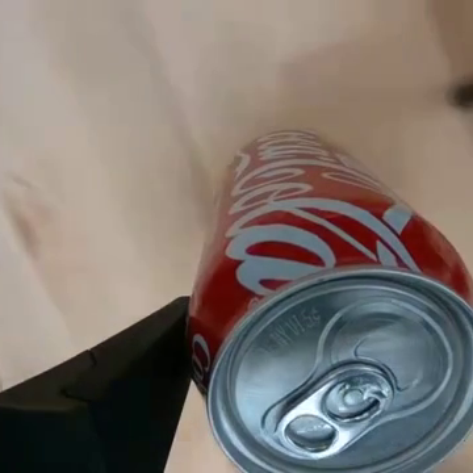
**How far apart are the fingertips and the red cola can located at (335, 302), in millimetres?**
39 millimetres.

